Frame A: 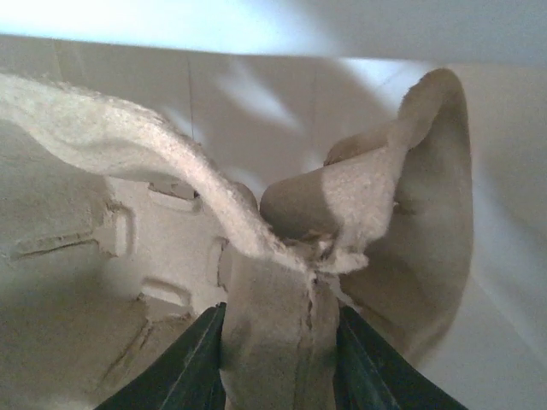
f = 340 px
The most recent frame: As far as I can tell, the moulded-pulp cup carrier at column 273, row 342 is 7.4 cm from the camera.
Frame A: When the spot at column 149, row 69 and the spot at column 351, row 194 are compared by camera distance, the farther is the spot at column 149, row 69.
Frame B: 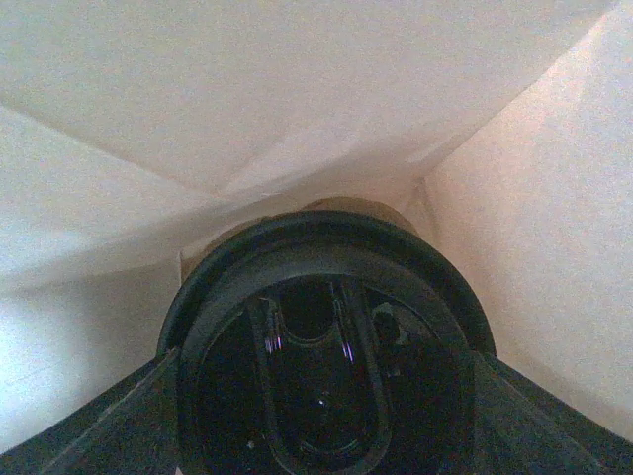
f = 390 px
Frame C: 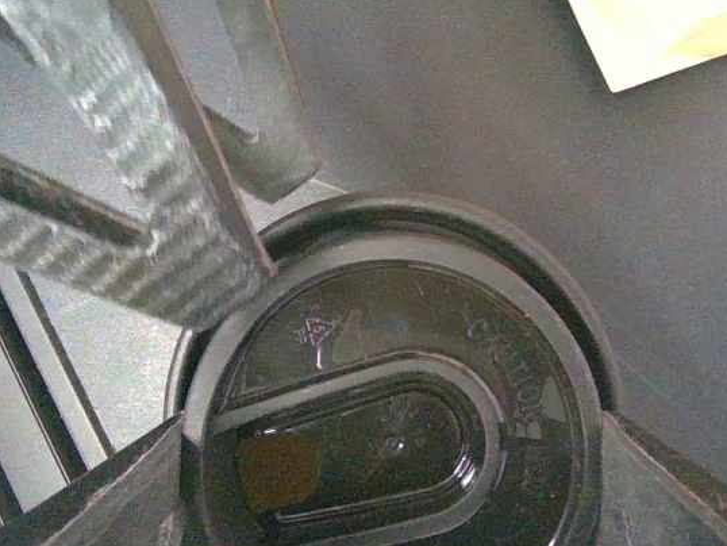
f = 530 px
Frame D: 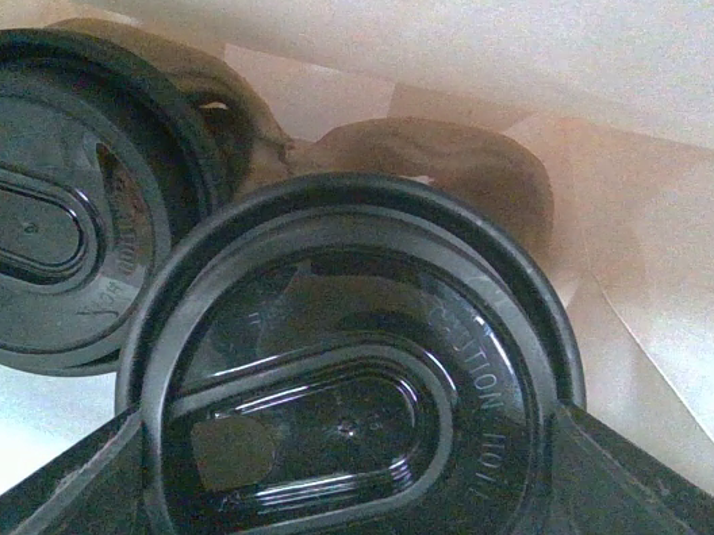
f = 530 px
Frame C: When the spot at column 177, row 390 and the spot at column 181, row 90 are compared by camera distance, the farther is the spot at column 177, row 390.
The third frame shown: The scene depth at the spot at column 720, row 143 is 20.9 cm.
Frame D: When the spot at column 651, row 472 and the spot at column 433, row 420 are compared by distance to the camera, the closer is the spot at column 651, row 472.
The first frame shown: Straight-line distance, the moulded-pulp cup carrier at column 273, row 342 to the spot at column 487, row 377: 25.6 cm.
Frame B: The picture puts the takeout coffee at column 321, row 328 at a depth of 9.0 cm.
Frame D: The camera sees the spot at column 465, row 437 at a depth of 9.0 cm.
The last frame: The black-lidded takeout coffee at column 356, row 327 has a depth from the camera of 9.2 cm.
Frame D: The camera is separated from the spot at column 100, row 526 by 7.0 cm.
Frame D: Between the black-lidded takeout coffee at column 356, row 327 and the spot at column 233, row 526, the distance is 3.8 cm.
